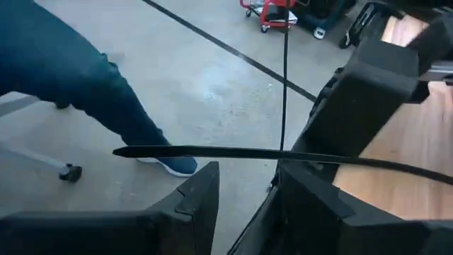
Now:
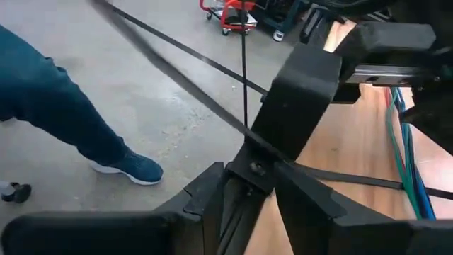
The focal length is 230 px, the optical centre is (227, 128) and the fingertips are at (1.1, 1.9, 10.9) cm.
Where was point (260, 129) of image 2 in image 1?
[321, 125]
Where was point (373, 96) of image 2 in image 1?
[438, 97]
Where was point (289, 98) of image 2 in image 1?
[359, 93]
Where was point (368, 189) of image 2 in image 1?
[434, 191]
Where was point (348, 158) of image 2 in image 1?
[410, 160]
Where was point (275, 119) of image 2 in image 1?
[340, 115]
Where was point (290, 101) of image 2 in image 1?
[360, 96]
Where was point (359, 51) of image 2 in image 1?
[439, 46]
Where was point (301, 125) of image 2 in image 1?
[370, 121]
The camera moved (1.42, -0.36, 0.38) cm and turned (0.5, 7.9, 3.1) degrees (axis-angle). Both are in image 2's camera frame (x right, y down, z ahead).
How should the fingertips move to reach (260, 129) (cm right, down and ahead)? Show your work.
In image 1: (321, 125)
Lens distortion: small
With the camera's turn undone = (321, 125) rotated by (-0.5, -7.9, -3.1) degrees = (286, 123)
Parallax in x = 286 - 260 = 26 px
Pixels from centre = 286 - 227 = 59 px
Depth = (focal length · move right - pixels from centre · move ahead) / parallax = (230 · 1.42 - 59 · 0.38) / 26 = (326.6 - 22.42) / 26 = 304.18 / 26 = 11.7 cm
Right of the camera = (x - centre x) · depth / focal length = (260 - 227) · 11.7 / 230 = 1.7 cm
Down from the camera = (y - centre y) · depth / focal length = (129 - 128) · 11.7 / 230 = 0.1 cm
From the fingertips = (right, down, depth) - fingertips = (1.7, 0.1, 11.7) - (1.1, 1.9, 10.9) = (0.6, -1.8, 0.8) cm
If I closed now, would that point be between the fingertips? maybe
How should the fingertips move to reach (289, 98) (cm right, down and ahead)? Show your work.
In image 1: (359, 93)
Lens distortion: small
With the camera's turn undone = (359, 93) rotated by (-0.5, -7.9, -3.1) degrees = (318, 91)
Parallax in x = 318 - 289 = 29 px
Pixels from centre = 318 - 227 = 91 px
Depth = (focal length · move right - pixels from centre · move ahead) / parallax = (230 · 1.42 - 91 · 0.38) / 29 = (326.6 - 34.58) / 29 = 292.02 / 29 = 10.1 cm
Right of the camera = (x - centre x) · depth / focal length = (289 - 227) · 10.1 / 230 = 2.7 cm
Down from the camera = (y - centre y) · depth / focal length = (98 - 128) · 10.1 / 230 = -1.3 cm
From the fingertips = (right, down, depth) - fingertips = (2.7, -1.3, 10.1) - (1.1, 1.9, 10.9) = (1.6, -3.2, -0.8) cm
If I closed now, would that point be between the fingertips? no
